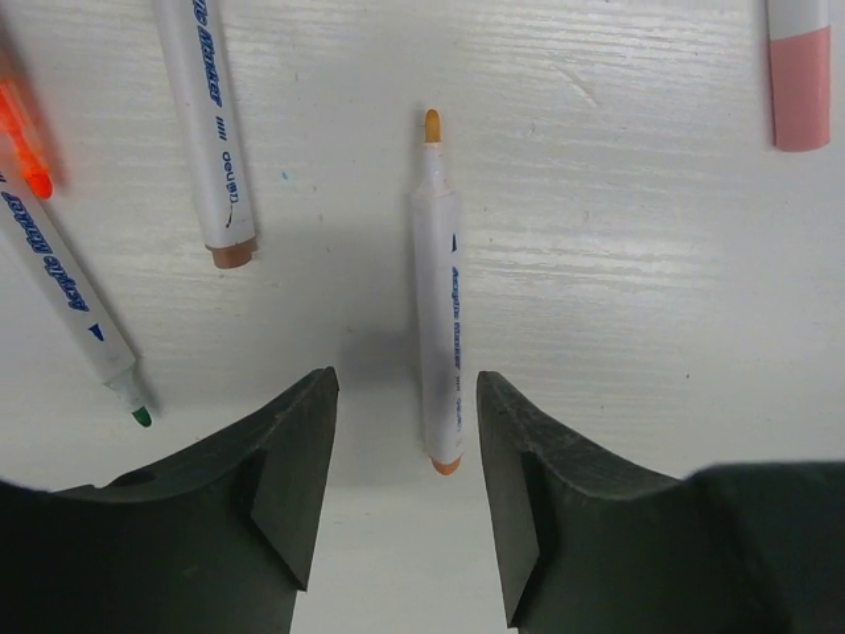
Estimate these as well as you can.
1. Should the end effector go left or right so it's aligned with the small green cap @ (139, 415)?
left
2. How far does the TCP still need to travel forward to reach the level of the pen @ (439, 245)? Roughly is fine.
3 centimetres
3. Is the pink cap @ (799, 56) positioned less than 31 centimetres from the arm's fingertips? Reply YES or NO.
YES
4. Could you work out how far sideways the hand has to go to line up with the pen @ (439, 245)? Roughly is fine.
right: 1 centimetre
